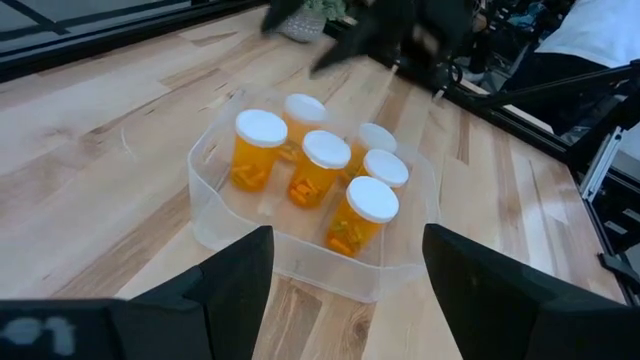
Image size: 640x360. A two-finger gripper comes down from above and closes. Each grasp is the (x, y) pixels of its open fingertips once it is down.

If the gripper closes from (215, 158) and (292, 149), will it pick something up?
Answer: Yes

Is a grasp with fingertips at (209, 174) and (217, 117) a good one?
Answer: No

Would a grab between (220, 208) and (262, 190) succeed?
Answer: No

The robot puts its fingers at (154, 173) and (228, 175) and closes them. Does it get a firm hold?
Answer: No

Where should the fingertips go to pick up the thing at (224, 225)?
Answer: [[184, 227], [227, 201]]

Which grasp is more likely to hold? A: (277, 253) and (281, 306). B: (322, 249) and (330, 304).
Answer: B

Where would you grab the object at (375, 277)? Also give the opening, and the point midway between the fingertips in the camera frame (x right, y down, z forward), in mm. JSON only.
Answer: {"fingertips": [[383, 266], [391, 300]], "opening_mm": 31, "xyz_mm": [55, 84, 274]}

